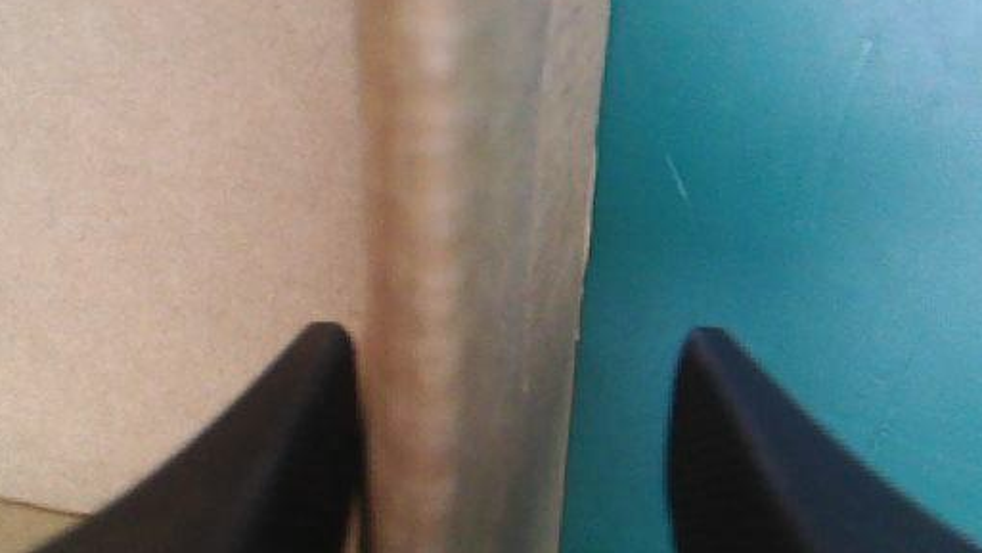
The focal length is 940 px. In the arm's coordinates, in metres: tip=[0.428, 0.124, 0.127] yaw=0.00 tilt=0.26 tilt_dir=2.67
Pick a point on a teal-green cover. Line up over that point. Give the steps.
Teal-green cover: pixel (858, 140)
Where the gripper would land: (566, 281)
Error right in the image ≈ 0.044 m
Error up in the image ≈ 0.027 m
Image right, in the arm's axes = (cos(yaw), sin(yaw)) = (cos(0.00), sin(0.00)) = (1.000, 0.000)
Image up, in the arm's axes = (-sin(yaw), cos(yaw)) = (0.000, 1.000)
Move = error right · image right + error up · image up = 0.044 · (1.000, 0.000) + 0.027 · (0.000, 1.000) = (0.044, 0.027) m
New position = tip + move = (0.428, 0.124) + (0.044, 0.027) = (0.472, 0.151) m
Distance to move = √(0.044² + 0.027²) = 0.052 m
Lined up before moving (within 0.02 m)? 0.052 ≥ 0.02, so no
